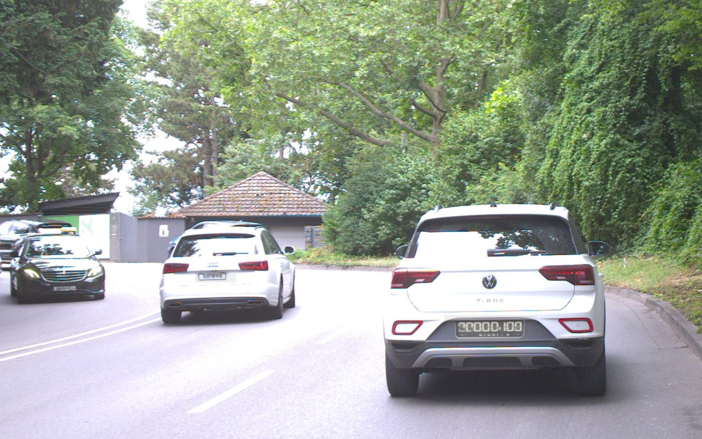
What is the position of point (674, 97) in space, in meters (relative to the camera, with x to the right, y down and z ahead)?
(6.79, -2.55, 29.42)

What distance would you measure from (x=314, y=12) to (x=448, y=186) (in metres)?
7.73

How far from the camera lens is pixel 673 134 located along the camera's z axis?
2942 cm

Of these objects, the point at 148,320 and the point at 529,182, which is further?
the point at 529,182

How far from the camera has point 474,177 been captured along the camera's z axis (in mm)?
40026

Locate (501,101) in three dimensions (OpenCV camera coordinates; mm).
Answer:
(4294, -3332, 39986)

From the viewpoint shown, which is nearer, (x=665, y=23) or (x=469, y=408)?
(x=469, y=408)

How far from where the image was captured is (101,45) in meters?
26.4

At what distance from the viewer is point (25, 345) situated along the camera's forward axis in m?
18.2

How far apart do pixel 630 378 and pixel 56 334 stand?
33.3ft

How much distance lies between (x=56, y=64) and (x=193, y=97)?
39515 millimetres

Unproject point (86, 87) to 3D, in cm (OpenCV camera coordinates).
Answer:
(-538, -266, 2842)

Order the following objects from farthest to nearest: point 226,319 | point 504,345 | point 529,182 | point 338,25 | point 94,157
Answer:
point 94,157 > point 338,25 > point 529,182 > point 226,319 > point 504,345

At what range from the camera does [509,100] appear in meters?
37.6

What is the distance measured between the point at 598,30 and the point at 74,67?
11.5 m

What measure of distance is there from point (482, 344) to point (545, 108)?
23649 millimetres

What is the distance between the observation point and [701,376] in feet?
41.0

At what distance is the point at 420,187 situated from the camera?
135 feet

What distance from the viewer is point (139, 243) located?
58.3 metres

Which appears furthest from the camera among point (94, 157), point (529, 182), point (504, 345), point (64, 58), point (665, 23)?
point (94, 157)

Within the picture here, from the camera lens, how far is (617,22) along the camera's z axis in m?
27.9

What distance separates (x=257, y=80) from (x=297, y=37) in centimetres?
653

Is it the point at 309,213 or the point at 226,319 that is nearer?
the point at 226,319
